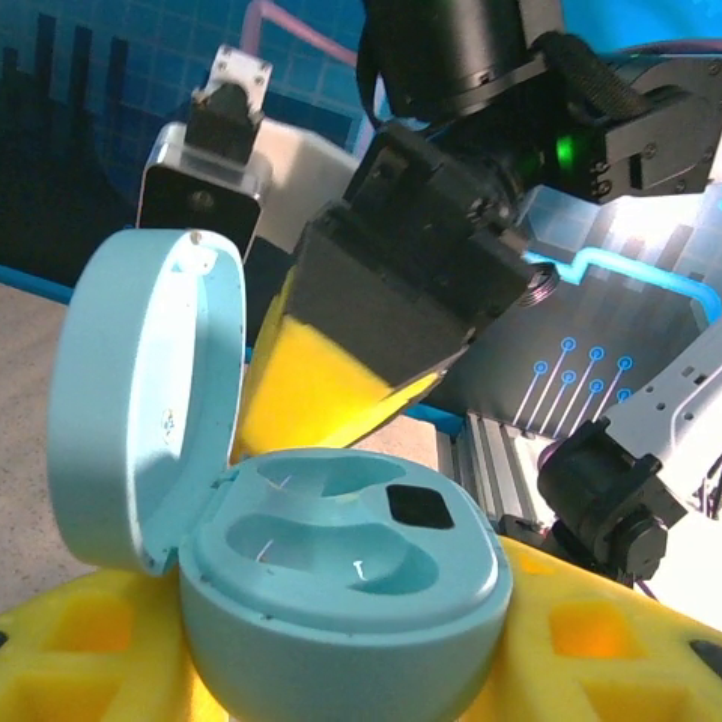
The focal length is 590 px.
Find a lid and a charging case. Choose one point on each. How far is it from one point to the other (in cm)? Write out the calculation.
Lid: at (116, 512), depth ≈ 5.9 cm
Charging case: at (346, 552), depth ≈ 7.0 cm
Difference in the image plane ≈ 2.5 cm
Depth difference = 7.0 - 5.9 = 1.1 cm
Distance = sqrt(difference in the image plane^2 + depth difference^2) = sqrt(2.5^2 + 1.1^2) = 2.7 cm
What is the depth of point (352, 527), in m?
0.073
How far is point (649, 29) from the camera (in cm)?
58.1
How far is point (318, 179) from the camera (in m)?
0.209
